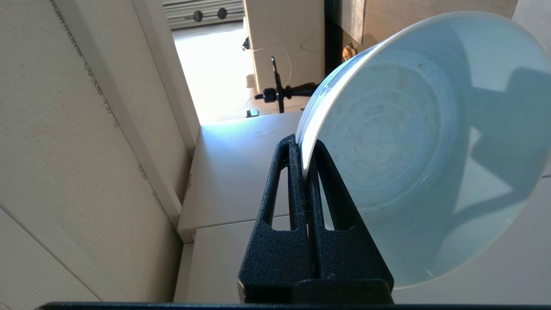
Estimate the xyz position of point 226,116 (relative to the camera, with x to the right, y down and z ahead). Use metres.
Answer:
(-0.330, -0.296, 1.984)

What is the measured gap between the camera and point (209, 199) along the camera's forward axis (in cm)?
54.5

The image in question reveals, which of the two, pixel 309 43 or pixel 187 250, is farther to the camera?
pixel 309 43

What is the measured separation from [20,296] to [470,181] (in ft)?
1.042

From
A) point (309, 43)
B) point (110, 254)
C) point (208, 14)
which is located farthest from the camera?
point (208, 14)

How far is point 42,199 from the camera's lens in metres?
0.243

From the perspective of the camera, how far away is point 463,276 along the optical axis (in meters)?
0.386

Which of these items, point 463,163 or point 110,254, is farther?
point 110,254

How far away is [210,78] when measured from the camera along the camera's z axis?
2494 millimetres

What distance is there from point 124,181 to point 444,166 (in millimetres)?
371

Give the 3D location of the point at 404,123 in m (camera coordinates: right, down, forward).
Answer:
(0.083, -0.022, 0.175)

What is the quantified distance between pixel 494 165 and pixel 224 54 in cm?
304.8

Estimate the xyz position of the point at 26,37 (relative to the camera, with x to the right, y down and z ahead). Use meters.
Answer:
(-0.222, -0.109, 0.252)

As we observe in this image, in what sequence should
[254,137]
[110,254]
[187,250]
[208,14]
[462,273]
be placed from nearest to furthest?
[110,254]
[462,273]
[187,250]
[254,137]
[208,14]

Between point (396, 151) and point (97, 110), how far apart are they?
1.110ft

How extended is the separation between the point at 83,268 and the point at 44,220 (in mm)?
68

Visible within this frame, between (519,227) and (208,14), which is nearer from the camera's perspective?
(519,227)

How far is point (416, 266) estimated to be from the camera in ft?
0.554

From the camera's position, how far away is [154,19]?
21.36 inches

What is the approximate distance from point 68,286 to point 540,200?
693 mm

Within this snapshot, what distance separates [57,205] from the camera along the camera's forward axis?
0.258 meters

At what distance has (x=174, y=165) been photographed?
573 millimetres

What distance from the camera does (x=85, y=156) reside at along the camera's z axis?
1.013ft
